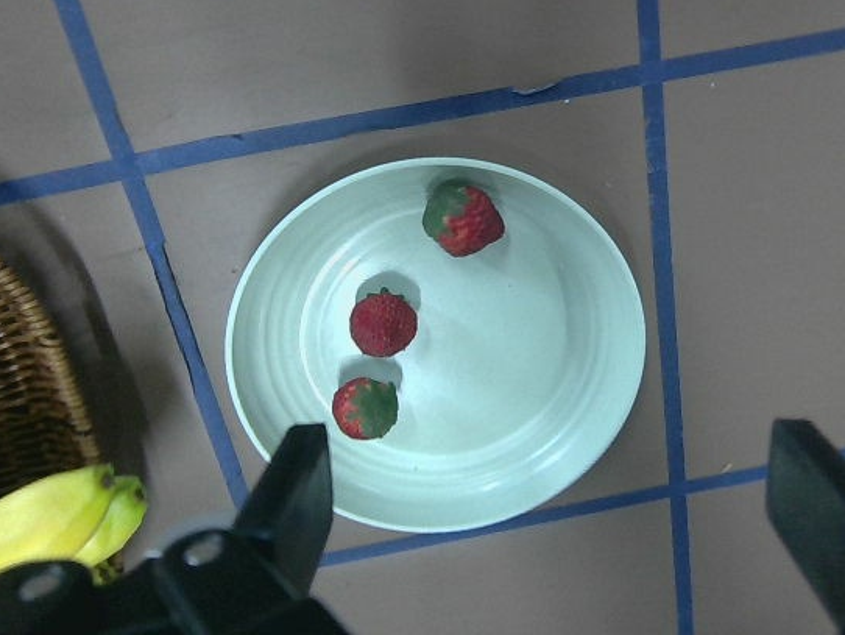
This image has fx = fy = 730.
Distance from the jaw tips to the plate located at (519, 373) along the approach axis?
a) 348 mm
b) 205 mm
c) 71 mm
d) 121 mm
b)

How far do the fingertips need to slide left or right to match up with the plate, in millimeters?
left 4 mm

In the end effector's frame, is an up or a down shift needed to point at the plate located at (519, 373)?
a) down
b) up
a)

